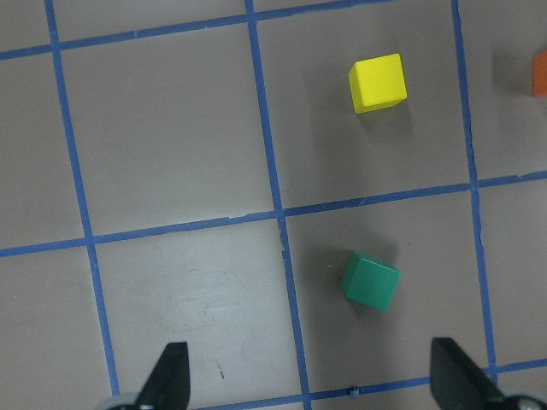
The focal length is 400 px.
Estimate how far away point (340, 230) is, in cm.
49.1
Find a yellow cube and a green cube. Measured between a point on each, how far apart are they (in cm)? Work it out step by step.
Yellow cube: pixel (377, 79), depth ≈ 43.2 cm
Green cube: pixel (369, 281), depth ≈ 44.6 cm
Difference in the image plane ≈ 22.4 cm
Depth difference = 44.6 - 43.2 = 1.4 cm
Straight-line distance = sqrt(difference in the image plane^2 + depth difference^2) = sqrt(22.4^2 + 1.4^2) = 22.4 cm
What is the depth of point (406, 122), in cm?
48.2
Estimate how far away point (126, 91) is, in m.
0.479
